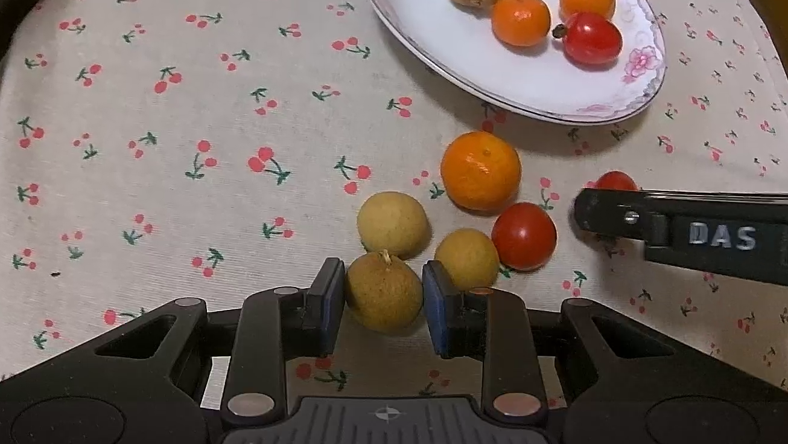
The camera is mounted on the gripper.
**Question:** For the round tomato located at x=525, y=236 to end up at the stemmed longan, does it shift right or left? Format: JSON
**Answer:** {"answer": "left"}

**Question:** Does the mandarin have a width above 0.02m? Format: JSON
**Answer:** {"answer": true}

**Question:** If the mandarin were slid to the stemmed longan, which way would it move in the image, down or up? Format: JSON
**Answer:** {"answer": "down"}

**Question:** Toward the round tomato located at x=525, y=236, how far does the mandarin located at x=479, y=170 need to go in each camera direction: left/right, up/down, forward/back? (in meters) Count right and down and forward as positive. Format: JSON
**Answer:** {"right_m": 0.018, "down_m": 0.026, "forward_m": -0.006}

